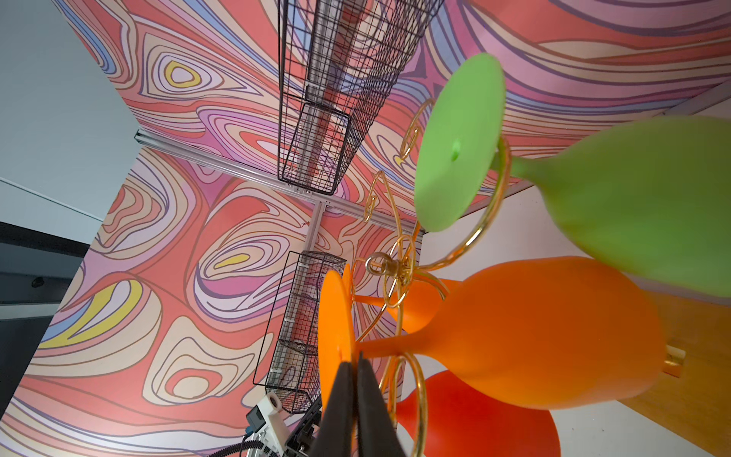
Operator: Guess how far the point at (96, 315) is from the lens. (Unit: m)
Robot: I'd say 0.660 meters.
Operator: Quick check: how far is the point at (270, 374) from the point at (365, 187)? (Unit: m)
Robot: They're about 0.565 meters apart.
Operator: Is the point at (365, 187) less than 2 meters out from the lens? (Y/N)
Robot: Y
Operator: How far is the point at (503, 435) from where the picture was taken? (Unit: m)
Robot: 0.191 meters from the camera.
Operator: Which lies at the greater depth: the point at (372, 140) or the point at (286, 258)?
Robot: That would be the point at (286, 258).
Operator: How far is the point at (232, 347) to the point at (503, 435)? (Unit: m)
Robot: Roughly 0.719 meters in a straight line.
